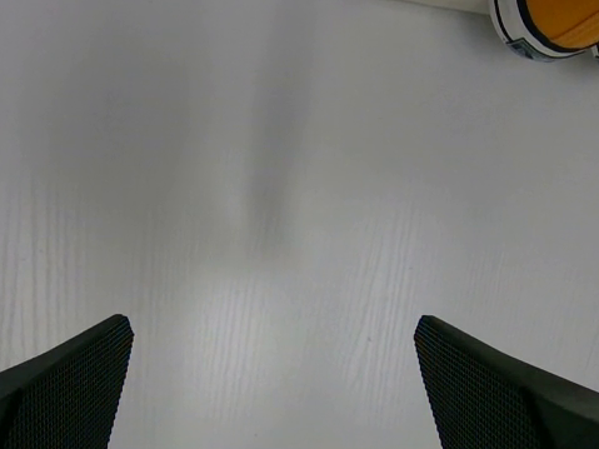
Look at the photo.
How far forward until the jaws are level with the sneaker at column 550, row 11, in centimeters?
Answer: 17.0
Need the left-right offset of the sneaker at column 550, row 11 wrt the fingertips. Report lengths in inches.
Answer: right 5.4
